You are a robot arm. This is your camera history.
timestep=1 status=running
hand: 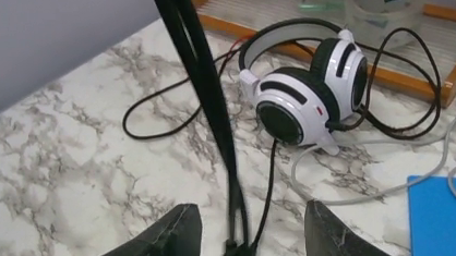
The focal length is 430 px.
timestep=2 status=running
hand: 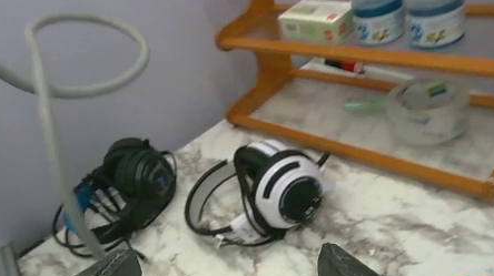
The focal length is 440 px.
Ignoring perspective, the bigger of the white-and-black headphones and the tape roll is the white-and-black headphones.
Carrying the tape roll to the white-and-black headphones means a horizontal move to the left in the frame.
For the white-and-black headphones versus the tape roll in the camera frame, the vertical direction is down.
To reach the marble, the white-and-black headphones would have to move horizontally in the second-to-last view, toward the left.
